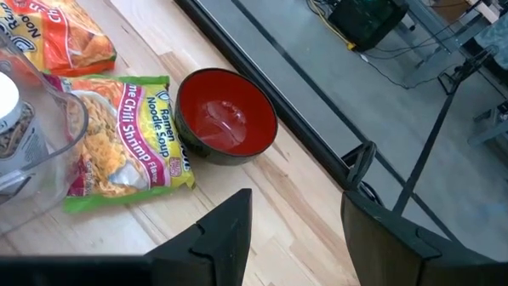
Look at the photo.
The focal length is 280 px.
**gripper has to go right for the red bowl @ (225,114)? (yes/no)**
no

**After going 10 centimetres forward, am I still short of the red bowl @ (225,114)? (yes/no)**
yes

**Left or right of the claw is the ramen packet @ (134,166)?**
The ramen packet @ (134,166)? left.

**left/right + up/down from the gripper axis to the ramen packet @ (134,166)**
The gripper should go 5.4 inches to the left and 1.7 inches down.

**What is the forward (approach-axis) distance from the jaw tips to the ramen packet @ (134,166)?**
About 5.4 inches.

